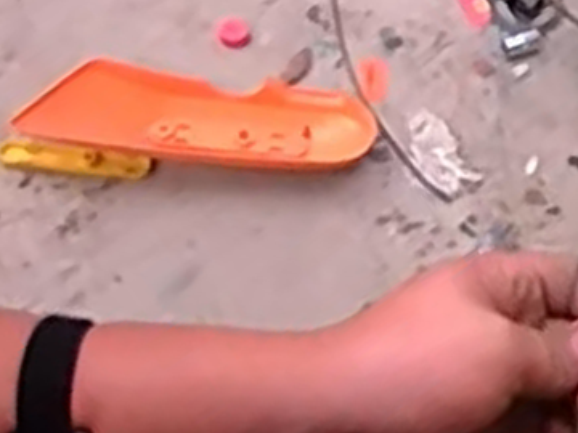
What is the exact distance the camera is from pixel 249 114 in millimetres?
1288

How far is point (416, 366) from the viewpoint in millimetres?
452

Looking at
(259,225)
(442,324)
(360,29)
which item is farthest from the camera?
(360,29)

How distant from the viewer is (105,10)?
1.364 meters

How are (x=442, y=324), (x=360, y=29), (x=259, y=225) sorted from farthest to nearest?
(x=360, y=29), (x=259, y=225), (x=442, y=324)

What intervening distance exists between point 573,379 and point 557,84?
91.1cm

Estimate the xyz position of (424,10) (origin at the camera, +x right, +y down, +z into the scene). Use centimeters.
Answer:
(15.5, -23.5, 138.9)

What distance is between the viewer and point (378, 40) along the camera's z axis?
4.459 ft

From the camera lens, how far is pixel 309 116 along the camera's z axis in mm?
1283

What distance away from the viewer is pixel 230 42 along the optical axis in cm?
134.6

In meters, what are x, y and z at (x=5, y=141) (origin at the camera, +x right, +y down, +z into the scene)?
(-0.288, -0.076, 1.242)

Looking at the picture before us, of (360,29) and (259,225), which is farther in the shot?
(360,29)

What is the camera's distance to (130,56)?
4.364 feet

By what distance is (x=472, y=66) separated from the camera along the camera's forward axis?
1.344 meters

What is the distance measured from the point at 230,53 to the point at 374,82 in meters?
0.162

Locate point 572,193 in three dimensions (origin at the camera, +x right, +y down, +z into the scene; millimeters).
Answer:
(288, -24, 1254)

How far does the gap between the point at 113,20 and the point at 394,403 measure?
3.219ft

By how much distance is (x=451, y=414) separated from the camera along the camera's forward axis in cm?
44.9

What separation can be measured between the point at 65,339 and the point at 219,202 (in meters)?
0.753

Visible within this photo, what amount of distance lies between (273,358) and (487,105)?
2.940 ft

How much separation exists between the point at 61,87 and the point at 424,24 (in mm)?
416

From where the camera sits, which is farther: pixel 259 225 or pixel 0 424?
pixel 259 225
